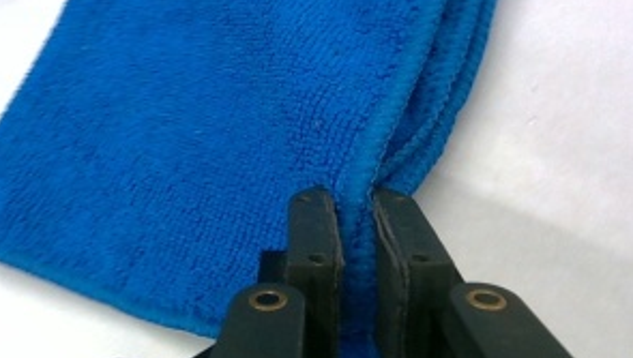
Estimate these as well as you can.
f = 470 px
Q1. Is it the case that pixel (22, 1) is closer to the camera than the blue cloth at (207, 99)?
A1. no

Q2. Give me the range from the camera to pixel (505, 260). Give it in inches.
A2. 4.4 in

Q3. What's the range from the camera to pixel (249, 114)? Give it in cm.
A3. 12.8 cm

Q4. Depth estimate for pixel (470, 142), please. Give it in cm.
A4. 12.4 cm

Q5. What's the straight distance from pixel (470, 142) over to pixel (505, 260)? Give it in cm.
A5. 3.2 cm

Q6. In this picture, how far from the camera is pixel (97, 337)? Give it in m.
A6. 0.128 m

